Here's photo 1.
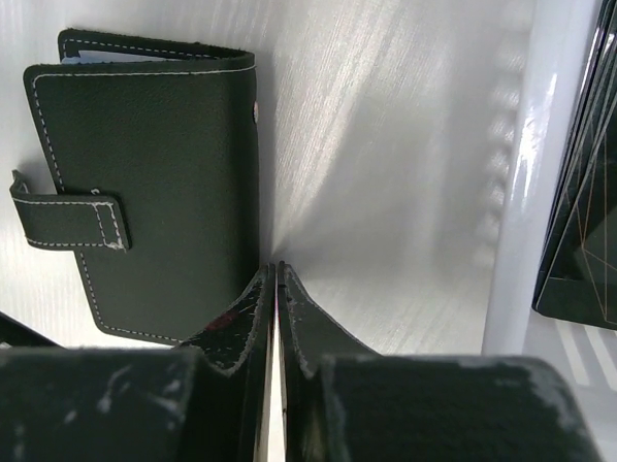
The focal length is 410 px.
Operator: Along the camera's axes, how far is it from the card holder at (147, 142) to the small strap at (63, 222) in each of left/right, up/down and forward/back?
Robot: Left by 0.037 metres; down by 0.025 metres; forward by 0.019 metres
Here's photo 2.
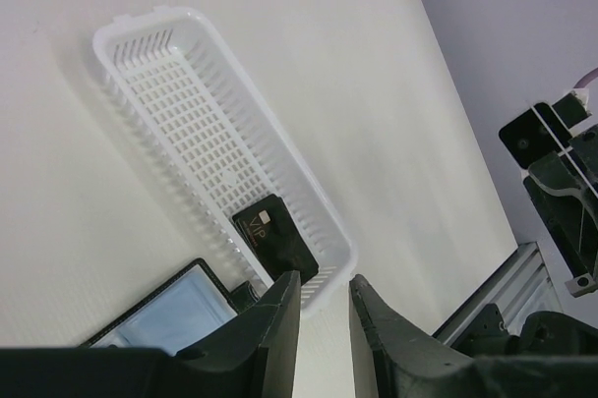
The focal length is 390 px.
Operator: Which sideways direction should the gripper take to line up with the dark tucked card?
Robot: Left
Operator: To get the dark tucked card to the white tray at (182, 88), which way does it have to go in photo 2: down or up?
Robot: Up
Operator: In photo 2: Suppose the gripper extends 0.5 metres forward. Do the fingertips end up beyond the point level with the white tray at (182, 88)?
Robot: Yes
